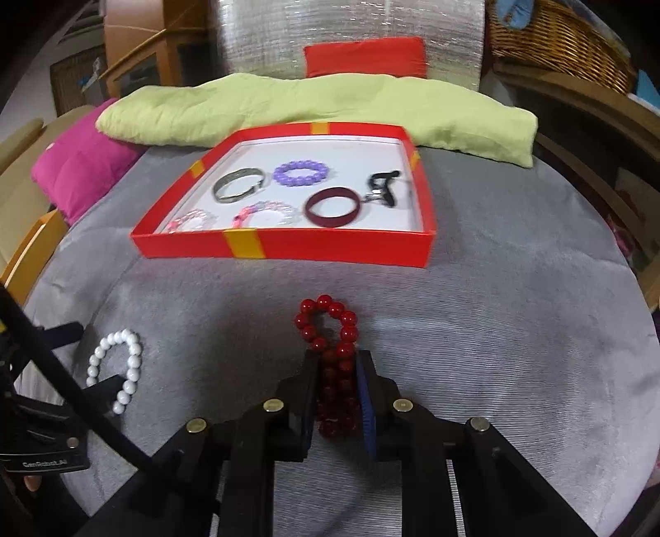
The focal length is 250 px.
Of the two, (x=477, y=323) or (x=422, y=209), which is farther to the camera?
(x=422, y=209)

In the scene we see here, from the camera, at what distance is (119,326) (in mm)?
148

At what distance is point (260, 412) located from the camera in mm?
71

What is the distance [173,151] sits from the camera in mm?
387

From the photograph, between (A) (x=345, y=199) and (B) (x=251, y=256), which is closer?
(B) (x=251, y=256)

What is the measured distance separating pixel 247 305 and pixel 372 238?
89mm

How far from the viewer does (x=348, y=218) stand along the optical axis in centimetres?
19.2

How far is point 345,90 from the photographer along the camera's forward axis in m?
0.325

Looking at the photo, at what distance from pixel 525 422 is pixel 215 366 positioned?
18.0 centimetres

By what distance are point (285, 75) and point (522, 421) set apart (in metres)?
1.094

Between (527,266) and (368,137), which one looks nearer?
(527,266)

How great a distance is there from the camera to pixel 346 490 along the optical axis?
9.0 cm

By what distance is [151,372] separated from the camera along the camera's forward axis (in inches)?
4.97

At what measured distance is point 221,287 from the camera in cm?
16.7

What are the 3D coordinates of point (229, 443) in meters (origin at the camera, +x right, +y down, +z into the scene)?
(-0.032, 0.047, 0.063)

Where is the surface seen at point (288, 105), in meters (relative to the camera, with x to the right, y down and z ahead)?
(-0.071, -0.287, 0.313)

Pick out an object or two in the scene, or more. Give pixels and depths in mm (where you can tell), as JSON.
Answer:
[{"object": "metal bangle", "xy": [237, 184]}, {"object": "purple bead bracelet", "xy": [300, 172]}, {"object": "dark red bangle", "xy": [330, 210]}, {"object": "wicker basket", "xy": [556, 41]}, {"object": "red bead bracelet", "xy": [330, 322]}, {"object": "red box", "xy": [288, 247], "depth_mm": 169}]

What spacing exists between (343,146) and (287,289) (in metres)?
0.249
